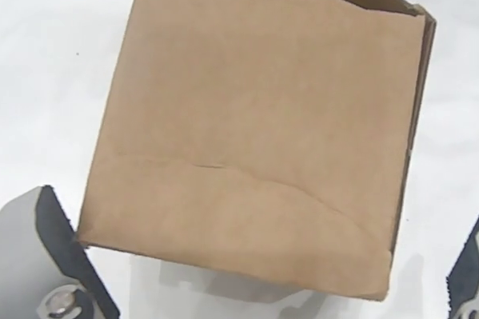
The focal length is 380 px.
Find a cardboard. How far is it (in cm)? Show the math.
Position in the image: (258, 126)
Opposite edges: (123, 41), (419, 101)
Apparent span = √((419 - 123)² + (101 - 41)²) = 302 px
True span ≈ 8.6 cm
Depth = focal length × true span / apparent span = 380 × 8.6 / 302 = 10.8 cm
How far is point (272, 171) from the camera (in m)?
0.10
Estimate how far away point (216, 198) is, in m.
0.10
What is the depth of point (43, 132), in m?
0.19
